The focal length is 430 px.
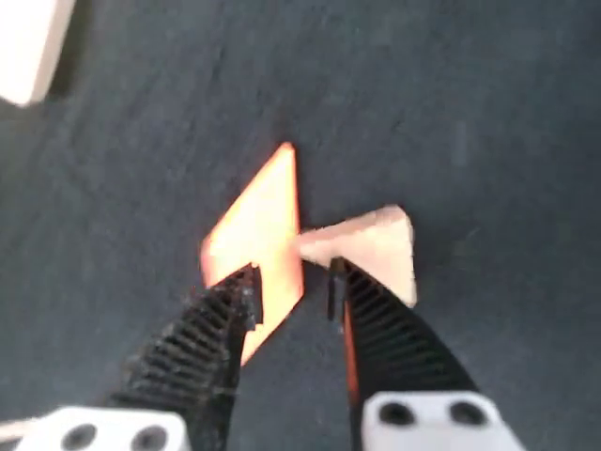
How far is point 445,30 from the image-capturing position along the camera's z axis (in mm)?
102

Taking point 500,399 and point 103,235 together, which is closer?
point 103,235

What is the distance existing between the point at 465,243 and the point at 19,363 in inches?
6.53

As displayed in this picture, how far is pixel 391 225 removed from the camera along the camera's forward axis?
122mm

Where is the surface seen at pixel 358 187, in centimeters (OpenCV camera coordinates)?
(1.8, -0.9, 12.2)

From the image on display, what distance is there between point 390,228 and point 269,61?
56mm

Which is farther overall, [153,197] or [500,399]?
[500,399]

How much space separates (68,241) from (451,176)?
0.117 meters

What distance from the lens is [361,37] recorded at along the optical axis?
0.338 ft

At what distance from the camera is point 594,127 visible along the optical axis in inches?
4.37

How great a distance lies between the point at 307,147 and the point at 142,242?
0.198 feet

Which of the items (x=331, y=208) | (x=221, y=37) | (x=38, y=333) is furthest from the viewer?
(x=38, y=333)

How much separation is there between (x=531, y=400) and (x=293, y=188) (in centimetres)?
12.4

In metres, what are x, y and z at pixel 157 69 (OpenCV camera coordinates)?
(-0.035, -0.038, 0.109)

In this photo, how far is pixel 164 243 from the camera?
0.133 metres

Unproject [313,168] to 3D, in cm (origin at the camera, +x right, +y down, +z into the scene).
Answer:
(0.5, -1.4, 11.9)

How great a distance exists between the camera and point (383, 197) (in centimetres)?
12.3

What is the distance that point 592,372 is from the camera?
15.2 cm

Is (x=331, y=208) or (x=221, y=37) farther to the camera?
(x=331, y=208)

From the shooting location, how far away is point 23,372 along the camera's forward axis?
164 millimetres

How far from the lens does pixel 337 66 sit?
107mm

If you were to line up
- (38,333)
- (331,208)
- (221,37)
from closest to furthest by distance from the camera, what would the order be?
(221,37) < (331,208) < (38,333)

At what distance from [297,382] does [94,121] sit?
11.3 centimetres
